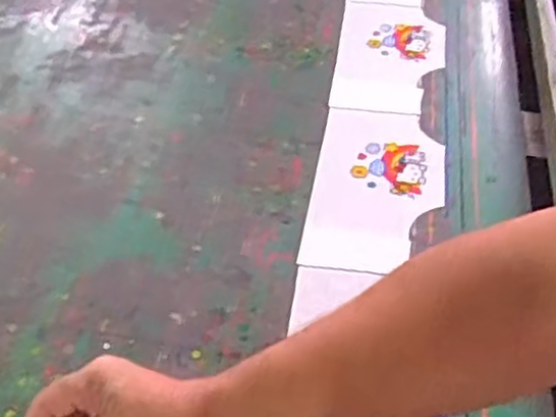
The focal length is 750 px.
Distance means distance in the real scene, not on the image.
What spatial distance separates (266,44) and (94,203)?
0.323 meters

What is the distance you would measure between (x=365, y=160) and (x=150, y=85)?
281 mm

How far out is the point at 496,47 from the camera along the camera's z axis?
925 millimetres

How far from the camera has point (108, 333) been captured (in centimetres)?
66.3

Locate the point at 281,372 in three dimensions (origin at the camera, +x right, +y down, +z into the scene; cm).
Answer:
(0.3, 10.6, 49.7)

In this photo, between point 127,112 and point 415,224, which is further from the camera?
point 127,112

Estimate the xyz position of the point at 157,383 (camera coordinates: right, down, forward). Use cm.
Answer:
(-8.3, 12.0, 53.2)

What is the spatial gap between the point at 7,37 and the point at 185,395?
2.111ft

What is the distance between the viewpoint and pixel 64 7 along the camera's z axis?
3.280 feet

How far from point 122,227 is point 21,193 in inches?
4.81

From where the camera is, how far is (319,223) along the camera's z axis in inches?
29.33

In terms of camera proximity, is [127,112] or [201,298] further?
[127,112]

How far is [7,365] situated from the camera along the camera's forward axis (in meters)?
0.644

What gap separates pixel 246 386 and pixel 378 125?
416mm

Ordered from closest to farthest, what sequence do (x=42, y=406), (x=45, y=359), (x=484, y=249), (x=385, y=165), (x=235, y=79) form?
(x=484, y=249), (x=42, y=406), (x=45, y=359), (x=385, y=165), (x=235, y=79)

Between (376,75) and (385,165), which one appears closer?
(385,165)

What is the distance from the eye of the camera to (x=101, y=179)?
2.599ft

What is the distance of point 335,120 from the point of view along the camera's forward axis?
33.26 inches

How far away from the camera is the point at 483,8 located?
3.256ft

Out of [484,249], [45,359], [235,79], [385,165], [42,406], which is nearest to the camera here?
[484,249]

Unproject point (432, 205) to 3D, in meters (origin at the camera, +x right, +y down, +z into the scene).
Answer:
(0.158, -0.003, 0.761)

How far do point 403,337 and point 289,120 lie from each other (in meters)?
0.420

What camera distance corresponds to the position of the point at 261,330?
0.663m
